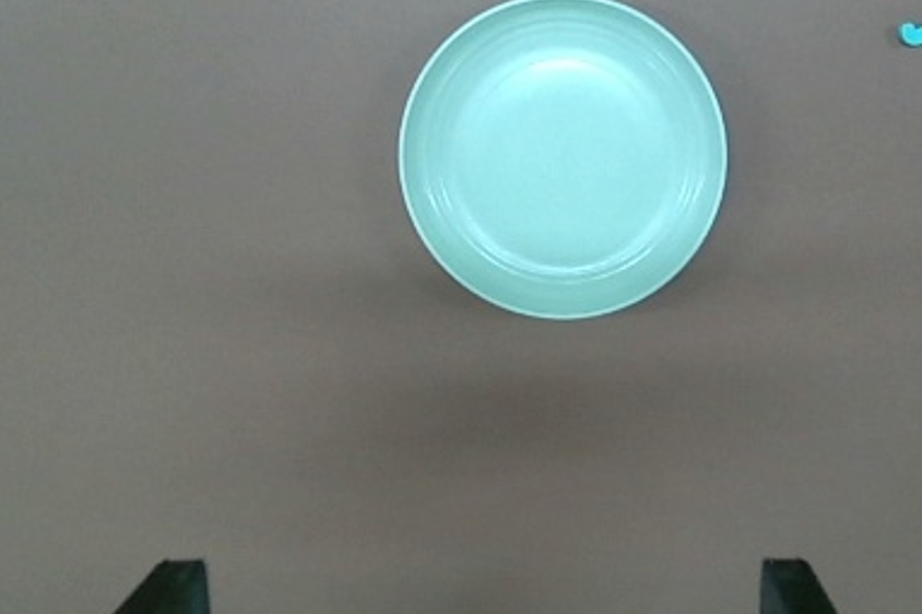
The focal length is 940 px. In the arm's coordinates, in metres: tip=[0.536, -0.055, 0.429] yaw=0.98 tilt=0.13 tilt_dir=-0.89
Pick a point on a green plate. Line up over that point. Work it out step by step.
Green plate: at (564, 133)
Where the gripper would land: (555, 183)
Offset right in the image ≈ 0.006 m
Offset up in the image ≈ 0.032 m
Image right, in the arm's axes = (cos(yaw), sin(yaw)) = (cos(0.98), sin(0.98)) = (0.557, 0.830)
Image up, in the arm's axes = (-sin(yaw), cos(yaw)) = (-0.830, 0.557)
Move = offset right * image right + offset up * image up = 0.006 * (0.557, 0.830) + 0.032 * (-0.830, 0.557) = (-0.023, 0.023) m
Goal = tip + move = (0.536, -0.055) + (-0.023, 0.023) = (0.513, -0.032) m
Length of the move = sqrt((-0.023)^2 + 0.023^2) = 0.033 m
Lined up before the move (within 0.02 m)? 0.033 >= 0.02, so no
